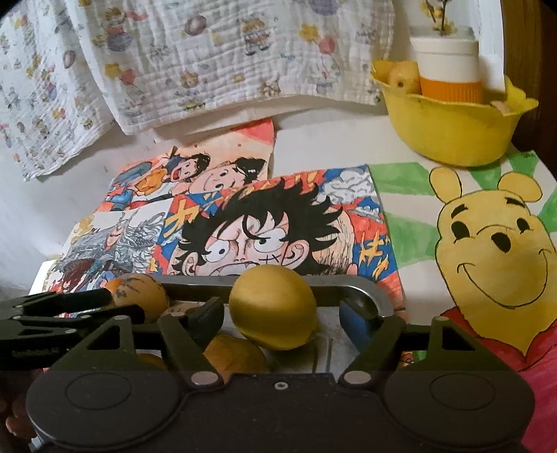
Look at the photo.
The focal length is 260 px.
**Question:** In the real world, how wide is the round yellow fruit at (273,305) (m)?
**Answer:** about 0.056 meters

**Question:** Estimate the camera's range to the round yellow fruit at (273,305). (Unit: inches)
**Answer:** about 6.0 inches

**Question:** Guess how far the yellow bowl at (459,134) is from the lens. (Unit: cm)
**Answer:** about 20.6 centimeters

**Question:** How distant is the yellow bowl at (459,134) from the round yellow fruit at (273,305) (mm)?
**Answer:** about 243 millimeters

